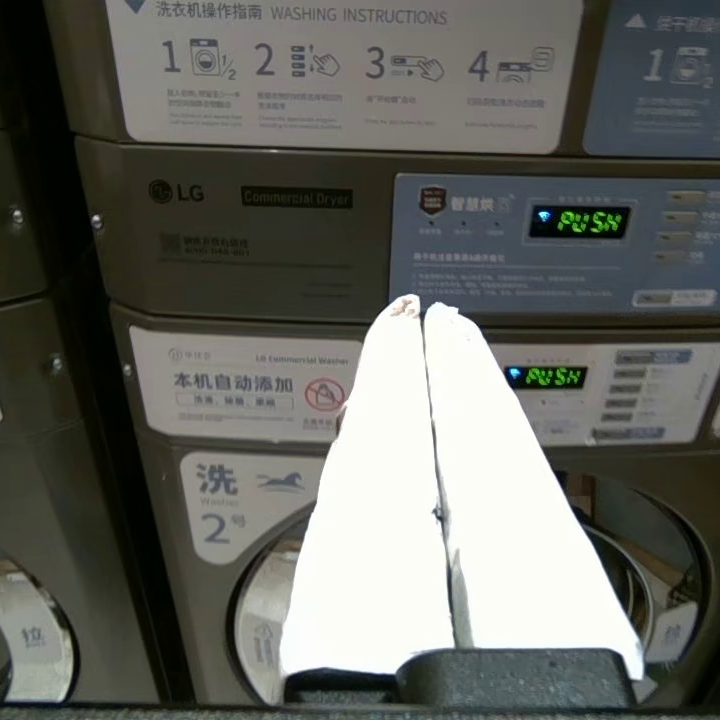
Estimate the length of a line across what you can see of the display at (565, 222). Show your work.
Actual size ≈ 6.9 cm
Edges: (531, 222), (627, 222)
Size in pixels = 627 - 531 = 96 px
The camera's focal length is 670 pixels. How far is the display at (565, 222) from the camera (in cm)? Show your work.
Distance from the camera = focal length · actual size / size in pixels = 670 · 6.9 / 96 = 48.2 cm
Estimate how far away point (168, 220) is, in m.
0.469
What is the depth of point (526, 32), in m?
0.400
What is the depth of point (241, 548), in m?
0.664
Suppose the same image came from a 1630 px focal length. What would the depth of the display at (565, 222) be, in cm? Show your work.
Distance from the camera = focal length · actual size / size in pixels = 1630 · 6.9 / 96 = 117.2 cm
